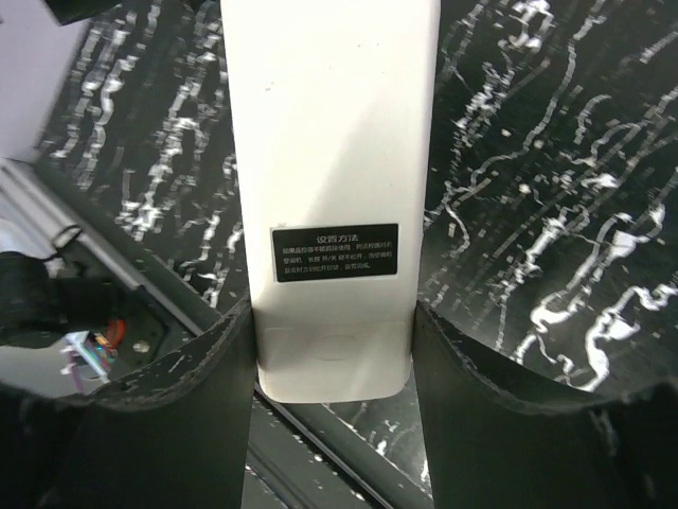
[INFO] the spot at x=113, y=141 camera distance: 52.2 centimeters
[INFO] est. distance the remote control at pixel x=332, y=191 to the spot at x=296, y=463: 35.8 centimeters
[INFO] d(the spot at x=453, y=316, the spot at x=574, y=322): 9.0 centimeters
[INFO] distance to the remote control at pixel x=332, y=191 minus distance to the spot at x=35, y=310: -27.1 centimeters
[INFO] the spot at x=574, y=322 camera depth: 31.1 centimeters
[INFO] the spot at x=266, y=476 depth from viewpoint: 41.0 centimeters
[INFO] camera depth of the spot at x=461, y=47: 35.3 centimeters
